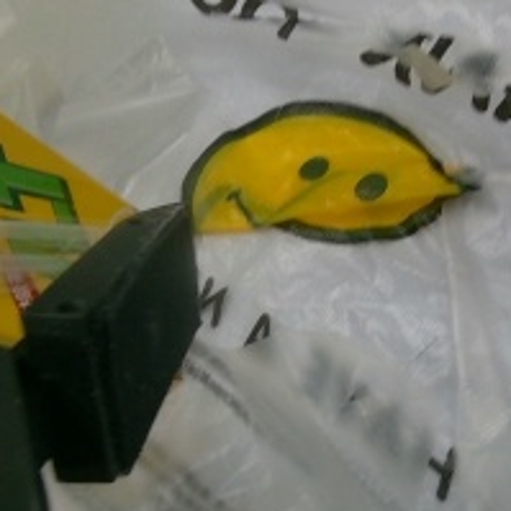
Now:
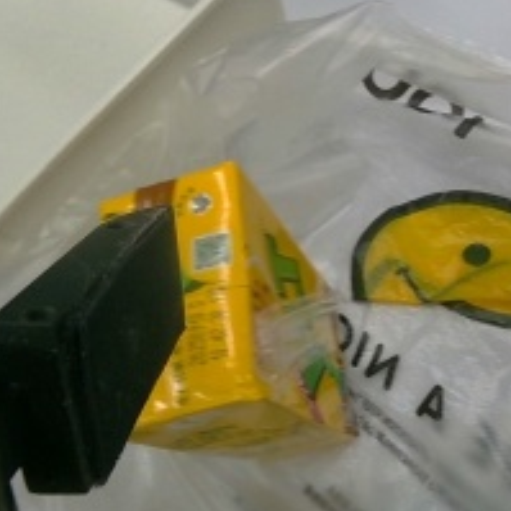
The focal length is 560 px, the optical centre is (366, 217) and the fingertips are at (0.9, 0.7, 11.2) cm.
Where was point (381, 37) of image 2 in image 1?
out of view
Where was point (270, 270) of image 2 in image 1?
out of view
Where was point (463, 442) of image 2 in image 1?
[292, 374]
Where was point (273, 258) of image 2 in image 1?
out of view
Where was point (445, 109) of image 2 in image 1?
[278, 14]
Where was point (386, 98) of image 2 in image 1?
[216, 13]
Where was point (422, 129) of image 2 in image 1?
[256, 41]
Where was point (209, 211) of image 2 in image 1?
out of view
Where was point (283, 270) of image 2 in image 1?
[21, 182]
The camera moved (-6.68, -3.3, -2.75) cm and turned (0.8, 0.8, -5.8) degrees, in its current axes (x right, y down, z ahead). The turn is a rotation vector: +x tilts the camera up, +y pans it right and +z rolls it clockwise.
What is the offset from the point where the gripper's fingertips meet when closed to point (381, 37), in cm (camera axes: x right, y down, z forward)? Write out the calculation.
Match in image 1: out of view, so can't triangulate
Depth ≈ 20.1 cm
Right of the camera = (x − centre x) × depth / focal length = (381 − 366) × 20.1 / 560 = 0.5 cm
Down from the camera = (y − centre y) × depth / focal length = (37 − 217) × 20.1 / 560 = -6.5 cm
From the fingertips = (right, down, depth) − fingertips = (0.5, -6.5, 20.1) − (0.9, 0.7, 11.2) = (-0.4, -7.2, 8.9) cm
Between the fingers? no
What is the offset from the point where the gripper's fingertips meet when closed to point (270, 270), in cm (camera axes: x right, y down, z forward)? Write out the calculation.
Match in image 1: out of view, so can't triangulate
Depth ≈ 15.8 cm
Right of the camera = (x − centre x) × depth / focal length = (270 − 366) × 15.8 / 560 = -2.7 cm
Down from the camera = (y − centre y) × depth / focal length = (270 − 217) × 15.8 / 560 = 1.5 cm
From the fingertips = (right, down, depth) − fingertips = (-2.7, 1.5, 15.8) − (0.9, 0.7, 11.2) = (-3.6, 0.8, 4.6) cm
Between the fingers? no
